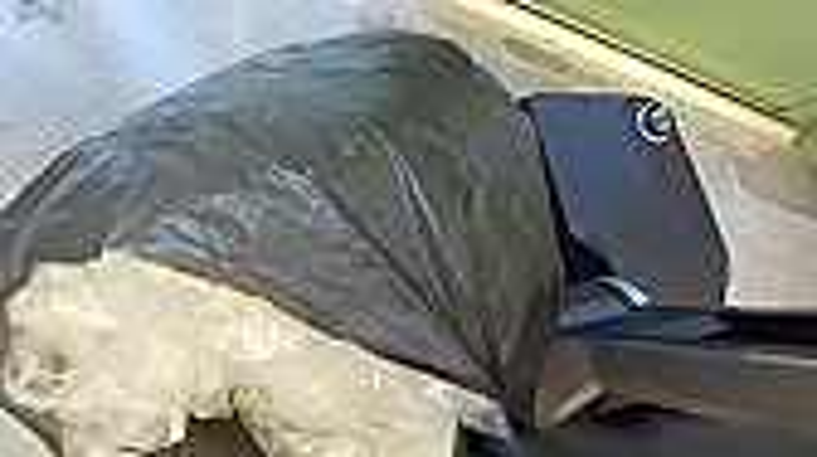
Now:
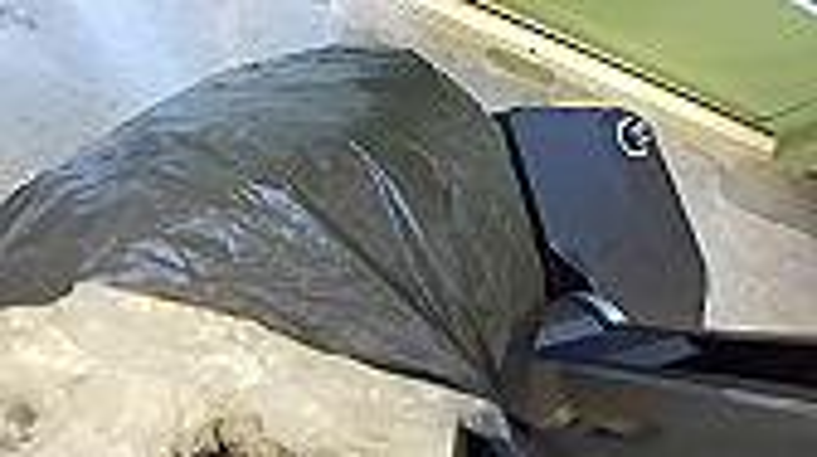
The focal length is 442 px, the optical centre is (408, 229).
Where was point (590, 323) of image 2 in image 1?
[615, 304]
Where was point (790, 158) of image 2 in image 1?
[809, 148]
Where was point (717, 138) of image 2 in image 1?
[736, 128]
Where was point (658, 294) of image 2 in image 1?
[680, 280]
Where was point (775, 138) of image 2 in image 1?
[795, 128]
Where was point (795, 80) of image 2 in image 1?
out of view
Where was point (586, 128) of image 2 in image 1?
[606, 114]
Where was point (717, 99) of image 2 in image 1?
[737, 89]
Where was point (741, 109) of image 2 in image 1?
[761, 99]
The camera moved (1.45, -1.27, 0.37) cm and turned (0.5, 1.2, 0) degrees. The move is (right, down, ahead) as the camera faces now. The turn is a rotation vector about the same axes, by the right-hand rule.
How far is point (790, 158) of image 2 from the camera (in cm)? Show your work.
In image 1: (809, 148)
Lens distortion: small
Corrected for the turn = (809, 148) rotated by (-0.5, -1.2, 0) degrees = (792, 153)
Shift in y = 153 − 158 = -5 px, too small to triangulate
Depth ≈ 118.6 cm
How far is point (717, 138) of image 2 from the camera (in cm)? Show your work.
In image 1: (736, 128)
Lens distortion: small
Corrected for the turn = (736, 128) rotated by (-0.5, -1.2, 0) degrees = (721, 134)
Shift in x = 721 − 717 = 4 px, too small to triangulate
Depth ≈ 113.2 cm
